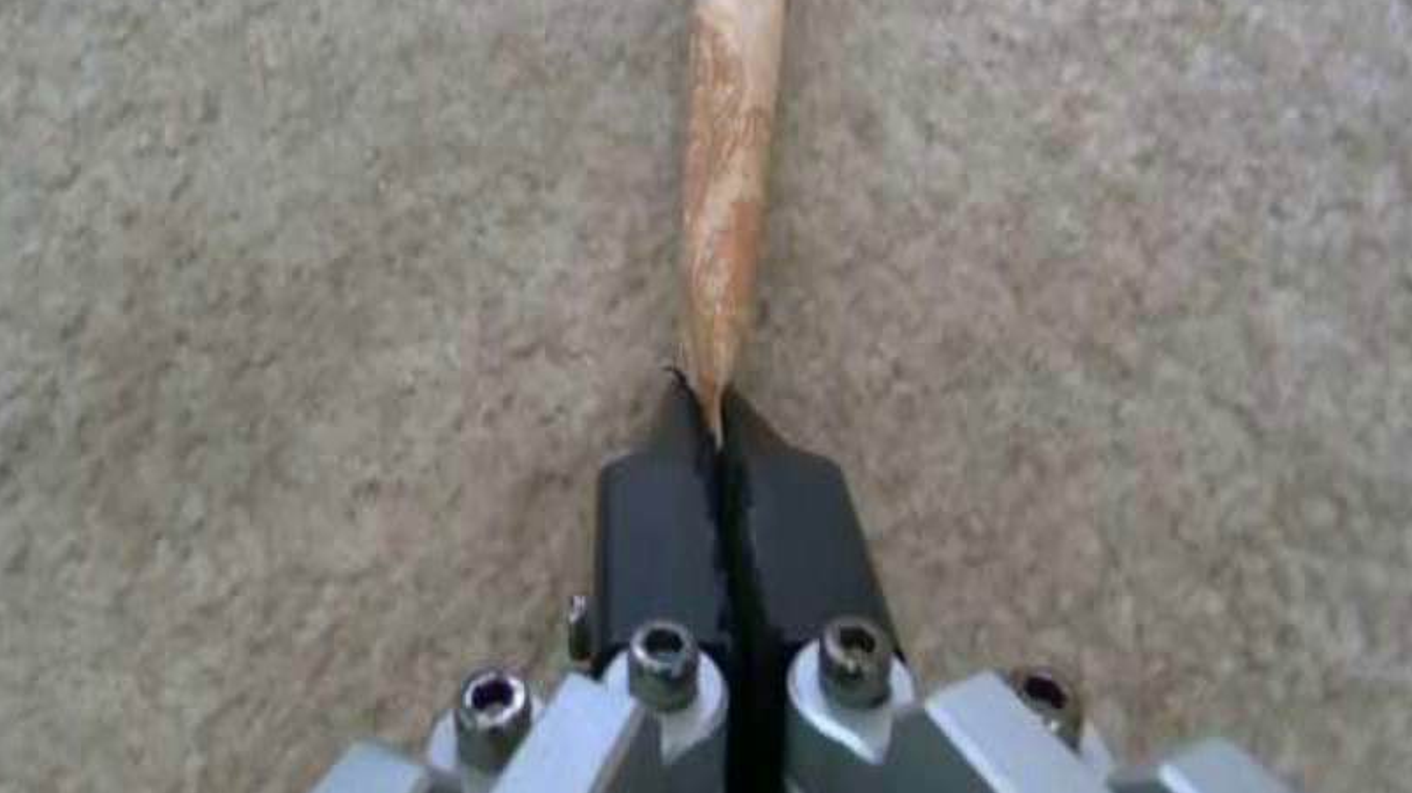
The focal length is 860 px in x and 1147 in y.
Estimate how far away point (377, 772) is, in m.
0.072
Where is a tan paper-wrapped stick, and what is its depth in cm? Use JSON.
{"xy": [732, 48], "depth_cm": 14.4}
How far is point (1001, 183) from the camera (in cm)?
13.9
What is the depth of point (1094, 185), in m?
0.137
